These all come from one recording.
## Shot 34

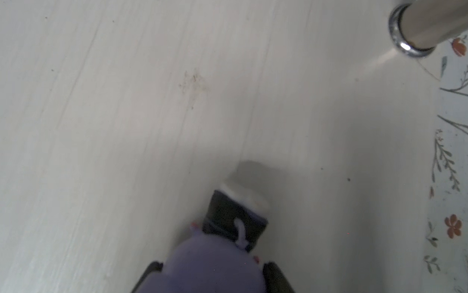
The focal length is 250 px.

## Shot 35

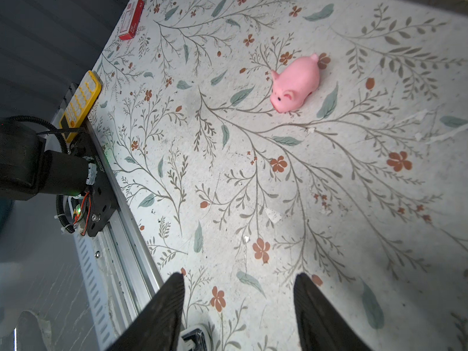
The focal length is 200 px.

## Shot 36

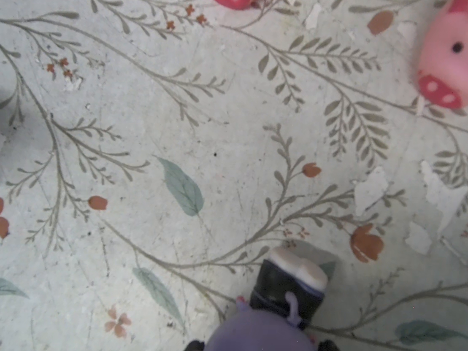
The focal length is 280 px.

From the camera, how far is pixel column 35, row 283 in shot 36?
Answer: about 5 inches
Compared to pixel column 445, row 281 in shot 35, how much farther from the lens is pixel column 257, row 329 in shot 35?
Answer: about 2 inches
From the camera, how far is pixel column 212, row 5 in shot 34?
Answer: about 5 inches
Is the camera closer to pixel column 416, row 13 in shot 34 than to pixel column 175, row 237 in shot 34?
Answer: nope
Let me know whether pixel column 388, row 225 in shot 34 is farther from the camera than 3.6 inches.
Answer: yep
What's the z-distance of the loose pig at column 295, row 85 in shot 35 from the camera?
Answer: about 6 inches
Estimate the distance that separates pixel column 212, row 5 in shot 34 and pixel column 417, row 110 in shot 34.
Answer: about 5 inches
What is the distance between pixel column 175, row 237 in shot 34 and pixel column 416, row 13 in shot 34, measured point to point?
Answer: about 6 inches
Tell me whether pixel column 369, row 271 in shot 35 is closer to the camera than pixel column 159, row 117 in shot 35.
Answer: yep
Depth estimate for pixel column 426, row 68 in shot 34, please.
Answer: about 6 inches
